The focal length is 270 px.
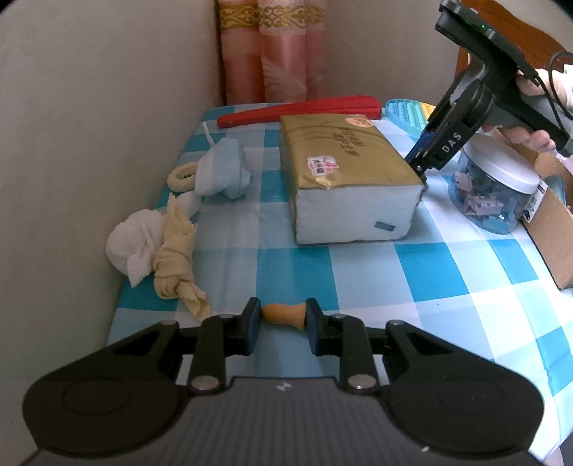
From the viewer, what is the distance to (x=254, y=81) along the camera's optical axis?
1.730ft

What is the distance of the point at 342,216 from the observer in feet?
0.613

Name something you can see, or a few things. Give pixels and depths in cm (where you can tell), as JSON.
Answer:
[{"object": "light blue cloth", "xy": [226, 172], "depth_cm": 22.4}, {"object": "checked tablecloth", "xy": [430, 272], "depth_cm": 18.9}, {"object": "beige hair tie", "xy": [181, 177]}, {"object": "cardboard box", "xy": [552, 222]}, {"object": "white cloth", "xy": [133, 247], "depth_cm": 17.0}, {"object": "knotted yellow cloth", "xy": [176, 258], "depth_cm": 17.0}]

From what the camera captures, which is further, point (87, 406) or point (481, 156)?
point (481, 156)

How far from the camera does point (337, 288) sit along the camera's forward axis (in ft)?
0.598

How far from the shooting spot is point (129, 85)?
0.176 meters

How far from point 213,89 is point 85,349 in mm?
523

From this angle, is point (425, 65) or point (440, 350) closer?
point (440, 350)

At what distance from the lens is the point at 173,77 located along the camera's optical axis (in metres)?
0.271

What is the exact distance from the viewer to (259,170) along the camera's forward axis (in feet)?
0.939

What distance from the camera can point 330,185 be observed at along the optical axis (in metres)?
0.168

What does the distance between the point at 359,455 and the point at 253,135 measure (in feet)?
1.215

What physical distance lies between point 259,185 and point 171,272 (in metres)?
0.137

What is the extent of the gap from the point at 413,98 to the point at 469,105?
1137 millimetres

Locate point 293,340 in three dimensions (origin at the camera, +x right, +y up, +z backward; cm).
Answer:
(0.6, -6.1, -15.7)

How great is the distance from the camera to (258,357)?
149mm

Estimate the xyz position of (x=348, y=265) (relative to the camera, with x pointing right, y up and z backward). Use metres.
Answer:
(0.049, -0.018, -0.197)

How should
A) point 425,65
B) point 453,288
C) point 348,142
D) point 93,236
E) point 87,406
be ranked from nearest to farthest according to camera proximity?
1. point 87,406
2. point 93,236
3. point 453,288
4. point 348,142
5. point 425,65
